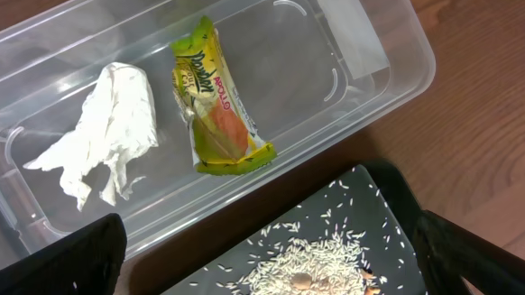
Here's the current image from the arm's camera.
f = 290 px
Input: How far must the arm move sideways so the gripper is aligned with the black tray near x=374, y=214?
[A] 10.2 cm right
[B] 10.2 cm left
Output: A
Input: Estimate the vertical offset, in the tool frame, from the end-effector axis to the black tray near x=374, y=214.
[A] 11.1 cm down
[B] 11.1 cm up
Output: A
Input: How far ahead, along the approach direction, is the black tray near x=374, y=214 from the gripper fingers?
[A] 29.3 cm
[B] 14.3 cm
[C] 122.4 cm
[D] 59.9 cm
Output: B
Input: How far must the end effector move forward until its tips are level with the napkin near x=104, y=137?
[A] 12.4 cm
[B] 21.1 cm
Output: A
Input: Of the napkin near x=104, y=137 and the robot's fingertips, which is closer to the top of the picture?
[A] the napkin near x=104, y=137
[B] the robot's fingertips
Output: A
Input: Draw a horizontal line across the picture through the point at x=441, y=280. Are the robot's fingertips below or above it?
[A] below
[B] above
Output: B
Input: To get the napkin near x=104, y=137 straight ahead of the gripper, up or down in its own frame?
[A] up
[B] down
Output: B
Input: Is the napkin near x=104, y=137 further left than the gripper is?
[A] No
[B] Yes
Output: B
